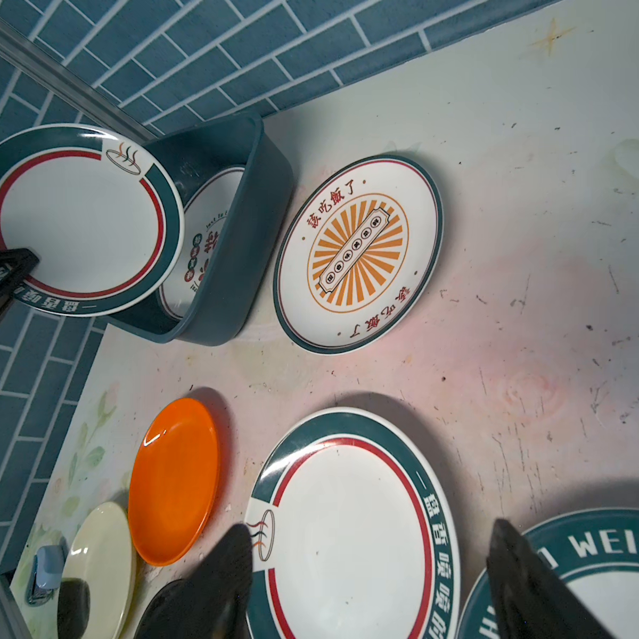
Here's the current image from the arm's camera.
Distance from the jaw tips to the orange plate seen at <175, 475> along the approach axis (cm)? 22.2
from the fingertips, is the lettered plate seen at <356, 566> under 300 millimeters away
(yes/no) Yes.
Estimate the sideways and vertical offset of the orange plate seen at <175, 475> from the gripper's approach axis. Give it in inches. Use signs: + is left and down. (+7.8, +8.5)
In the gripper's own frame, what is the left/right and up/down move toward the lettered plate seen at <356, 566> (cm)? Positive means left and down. (+0.3, +16.6)
